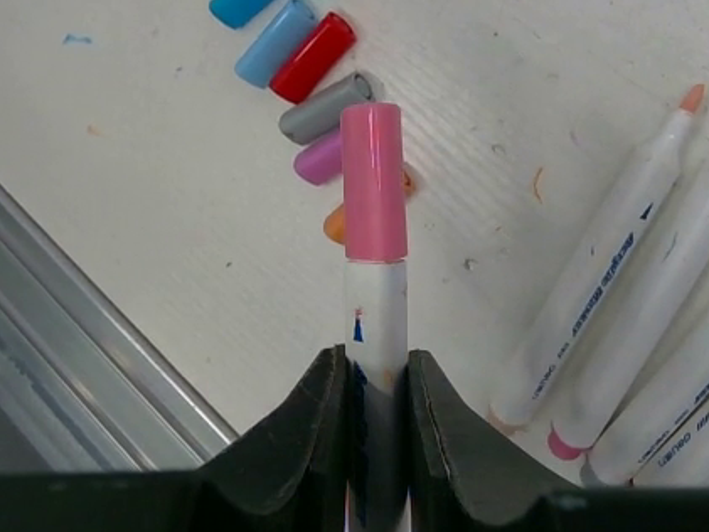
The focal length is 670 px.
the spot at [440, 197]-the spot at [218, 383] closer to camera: the spot at [440, 197]
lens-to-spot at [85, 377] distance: 29.5cm
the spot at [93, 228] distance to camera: 28.1cm
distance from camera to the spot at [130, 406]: 28.4cm
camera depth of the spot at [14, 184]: 30.2cm
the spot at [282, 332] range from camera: 24.2cm
